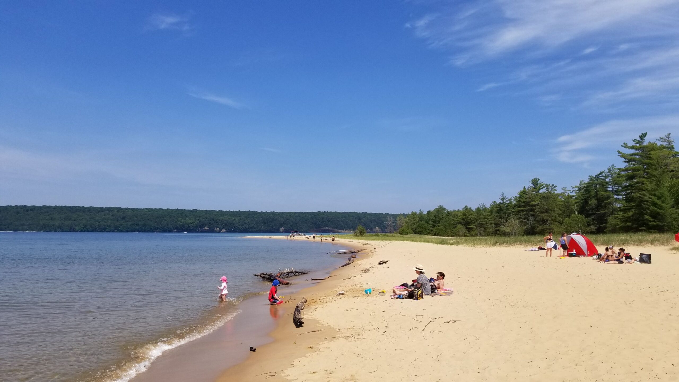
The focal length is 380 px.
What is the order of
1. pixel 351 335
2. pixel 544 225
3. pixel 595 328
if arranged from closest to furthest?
pixel 595 328 < pixel 351 335 < pixel 544 225

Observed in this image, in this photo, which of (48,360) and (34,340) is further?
(34,340)

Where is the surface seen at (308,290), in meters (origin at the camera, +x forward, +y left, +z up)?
(19.50, 1.60, -5.09)

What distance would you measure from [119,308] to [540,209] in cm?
6540

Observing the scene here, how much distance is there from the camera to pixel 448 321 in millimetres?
9914

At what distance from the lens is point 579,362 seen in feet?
21.8

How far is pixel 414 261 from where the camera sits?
1062 inches

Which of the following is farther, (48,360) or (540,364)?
(48,360)

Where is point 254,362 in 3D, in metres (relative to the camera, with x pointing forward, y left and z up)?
(8.66, 1.93, -3.90)

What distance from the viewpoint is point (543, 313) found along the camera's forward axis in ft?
31.8

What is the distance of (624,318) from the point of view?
28.1 feet

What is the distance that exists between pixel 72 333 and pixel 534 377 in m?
12.8

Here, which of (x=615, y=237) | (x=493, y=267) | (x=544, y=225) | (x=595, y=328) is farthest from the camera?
(x=544, y=225)

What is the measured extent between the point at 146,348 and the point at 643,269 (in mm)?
18399

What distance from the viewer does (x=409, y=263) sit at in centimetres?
2614

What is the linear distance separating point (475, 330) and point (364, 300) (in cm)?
589

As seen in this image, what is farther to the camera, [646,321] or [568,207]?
[568,207]

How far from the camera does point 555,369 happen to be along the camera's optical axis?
6449 mm

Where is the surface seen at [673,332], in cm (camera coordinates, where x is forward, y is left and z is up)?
(746, -655, -278)

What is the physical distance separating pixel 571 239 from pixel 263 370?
72.1 feet

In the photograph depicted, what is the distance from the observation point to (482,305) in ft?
36.9

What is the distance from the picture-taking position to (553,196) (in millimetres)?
65938

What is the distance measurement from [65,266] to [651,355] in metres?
41.3
